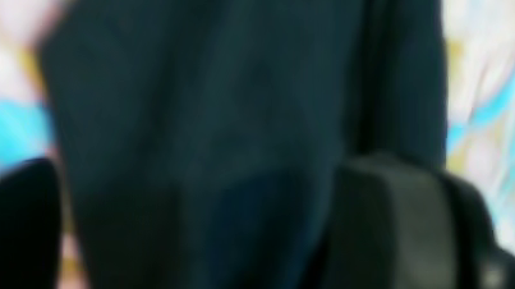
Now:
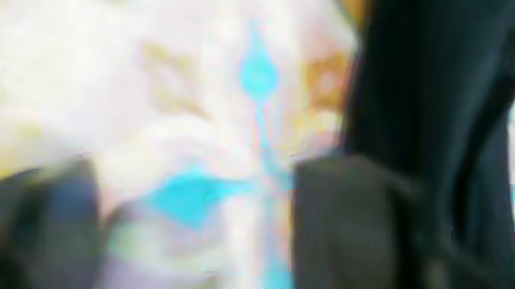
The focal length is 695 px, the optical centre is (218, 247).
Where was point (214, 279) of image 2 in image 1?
out of view
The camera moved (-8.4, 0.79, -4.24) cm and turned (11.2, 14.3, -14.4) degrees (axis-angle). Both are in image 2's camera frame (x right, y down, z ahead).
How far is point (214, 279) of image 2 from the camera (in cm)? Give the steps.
In image 1: out of view, so can't triangulate
Depth by eye ~ 14.4 cm
